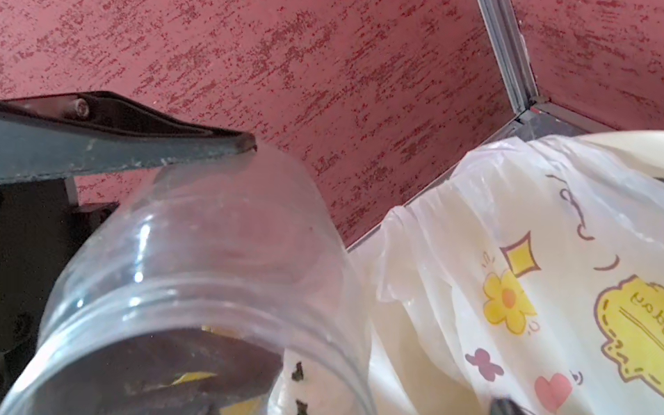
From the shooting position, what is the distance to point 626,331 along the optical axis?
0.855ft

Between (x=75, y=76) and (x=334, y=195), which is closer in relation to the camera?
(x=75, y=76)

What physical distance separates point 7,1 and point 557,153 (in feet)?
1.862

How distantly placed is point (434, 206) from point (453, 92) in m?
0.531

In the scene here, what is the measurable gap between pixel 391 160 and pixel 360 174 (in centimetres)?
5.6

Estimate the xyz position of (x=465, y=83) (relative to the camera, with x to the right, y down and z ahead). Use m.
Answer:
(0.220, -0.192, 0.748)

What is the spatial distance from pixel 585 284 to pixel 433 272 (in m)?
0.085

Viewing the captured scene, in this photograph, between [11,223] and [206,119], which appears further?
[206,119]

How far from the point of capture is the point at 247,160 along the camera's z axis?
144 millimetres

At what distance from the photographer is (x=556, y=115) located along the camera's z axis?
724 millimetres

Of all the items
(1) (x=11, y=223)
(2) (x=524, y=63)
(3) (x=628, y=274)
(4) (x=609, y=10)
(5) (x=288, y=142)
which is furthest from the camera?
(2) (x=524, y=63)

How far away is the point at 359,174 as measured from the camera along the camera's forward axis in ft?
2.482

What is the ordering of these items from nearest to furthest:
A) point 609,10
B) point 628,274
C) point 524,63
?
1. point 628,274
2. point 609,10
3. point 524,63

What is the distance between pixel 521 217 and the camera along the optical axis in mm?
257

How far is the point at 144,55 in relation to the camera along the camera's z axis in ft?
1.874

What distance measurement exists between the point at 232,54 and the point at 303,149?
16.7 cm

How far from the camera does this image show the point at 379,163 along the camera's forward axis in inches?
29.88

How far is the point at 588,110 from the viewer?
0.678 m

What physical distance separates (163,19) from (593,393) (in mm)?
554

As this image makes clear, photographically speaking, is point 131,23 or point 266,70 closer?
point 131,23

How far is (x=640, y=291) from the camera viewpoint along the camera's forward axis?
247 mm

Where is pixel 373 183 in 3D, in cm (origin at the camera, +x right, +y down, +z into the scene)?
(6.9, -4.1, 77.2)

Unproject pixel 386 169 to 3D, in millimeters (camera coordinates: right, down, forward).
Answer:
(90, -61, 770)
